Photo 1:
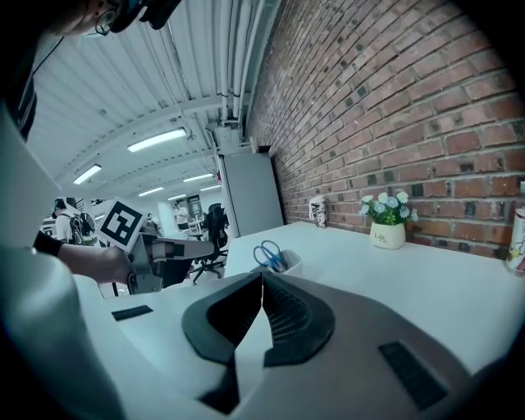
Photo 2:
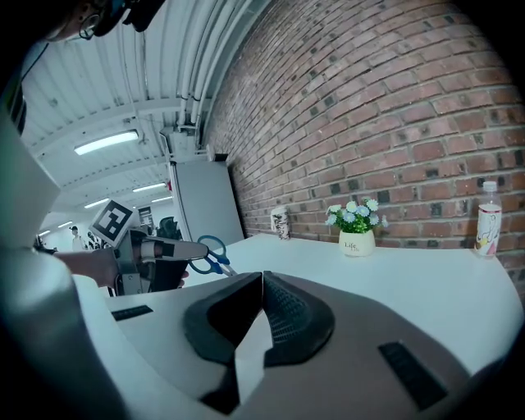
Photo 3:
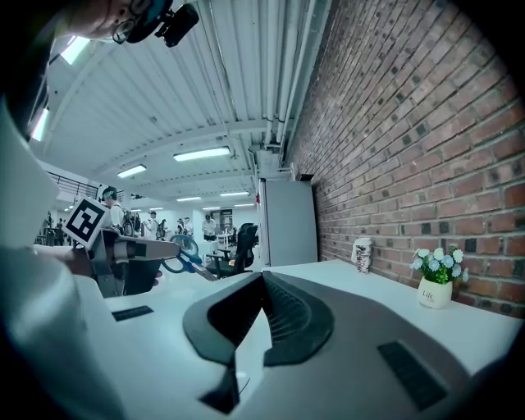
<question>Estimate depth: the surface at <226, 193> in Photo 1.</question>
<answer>118.0 cm.</answer>
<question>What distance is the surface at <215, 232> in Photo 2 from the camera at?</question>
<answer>107.4 cm.</answer>
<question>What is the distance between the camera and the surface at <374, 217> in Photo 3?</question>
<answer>52.4 cm.</answer>
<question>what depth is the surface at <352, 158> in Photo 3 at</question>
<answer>65.1 cm.</answer>
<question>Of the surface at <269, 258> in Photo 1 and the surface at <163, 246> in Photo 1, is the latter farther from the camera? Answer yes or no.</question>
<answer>No.</answer>
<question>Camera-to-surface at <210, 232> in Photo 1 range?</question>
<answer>191.0 cm.</answer>
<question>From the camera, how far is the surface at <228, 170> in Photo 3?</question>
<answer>362.0 cm.</answer>
